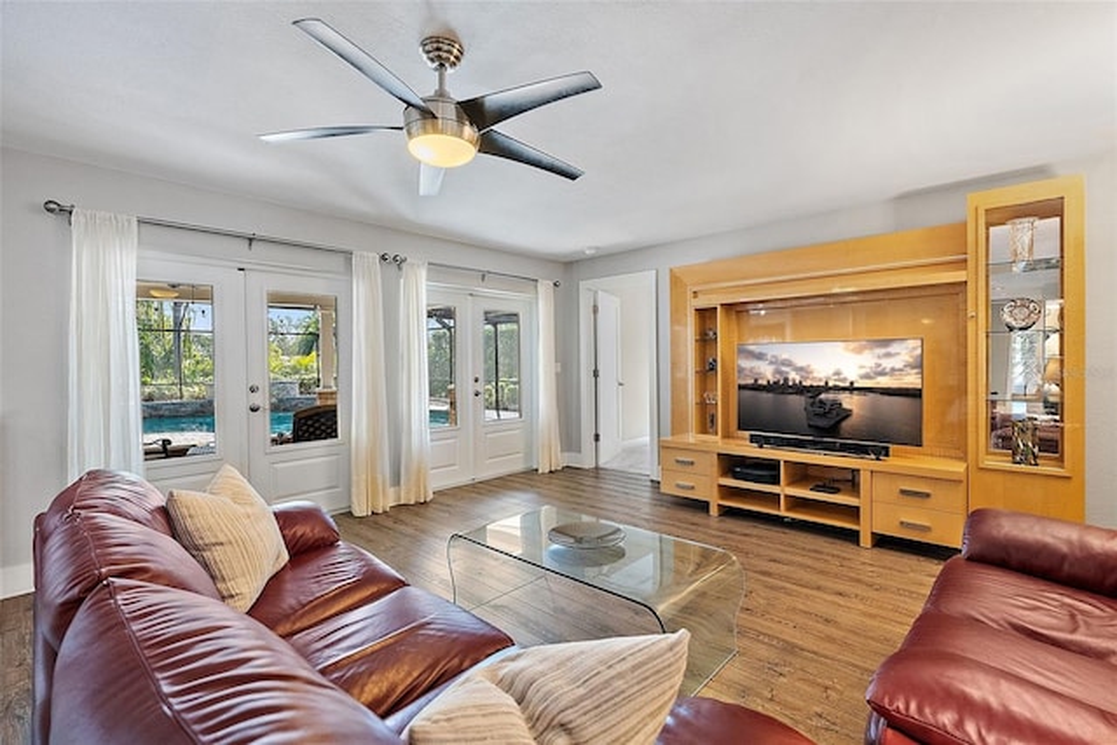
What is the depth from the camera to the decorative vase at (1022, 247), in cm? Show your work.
Edge pixels: (1022, 217), (1022, 272)
Real size parallel to the image plane ≈ 32.8 cm
Size in pixels = 272 - 217 = 55 px
Focal length ≈ 510 px
Distance from the camera = focal length × real size / size in pixels = 510 × 32.8 / 55 = 304.1 cm
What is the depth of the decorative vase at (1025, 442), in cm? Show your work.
Edge pixels: (1025, 419), (1025, 465)
Real size parallel to the image plane ≈ 27.8 cm
Size in pixels = 465 - 419 = 46 px
Distance from the camera = focal length × real size / size in pixels = 510 × 27.8 / 46 = 308.2 cm
